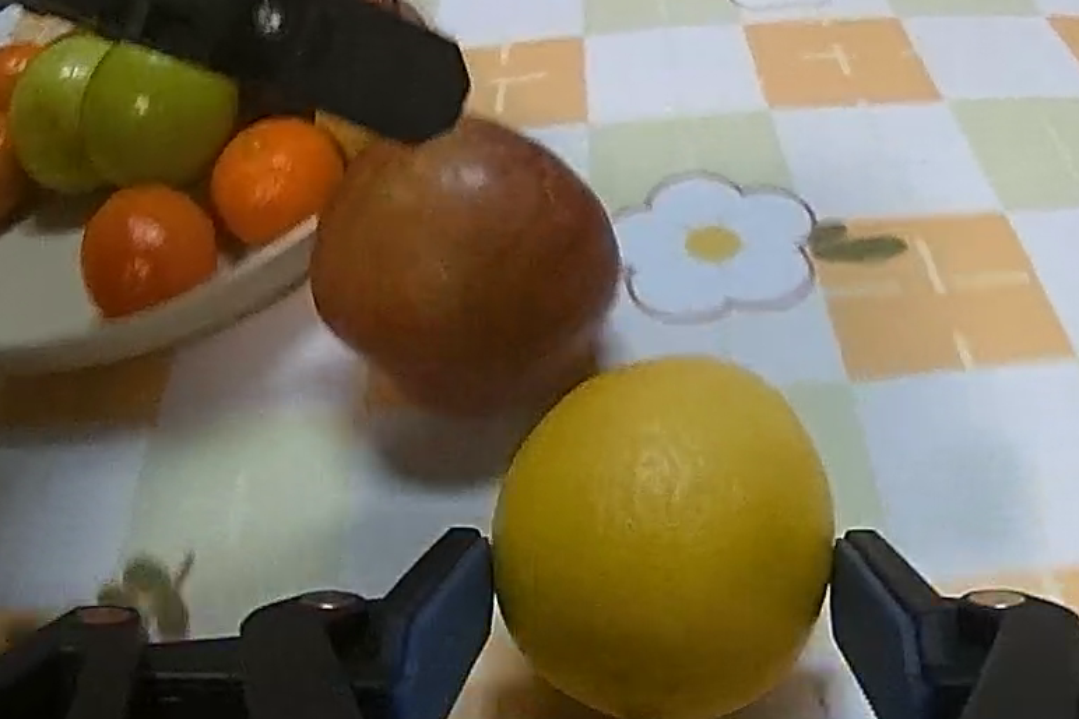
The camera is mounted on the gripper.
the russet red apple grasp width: 5.9 cm
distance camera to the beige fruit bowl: 26.3 cm
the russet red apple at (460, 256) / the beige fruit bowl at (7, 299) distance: 16.9 cm
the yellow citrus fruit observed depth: 12.3 cm
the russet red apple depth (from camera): 19.3 cm
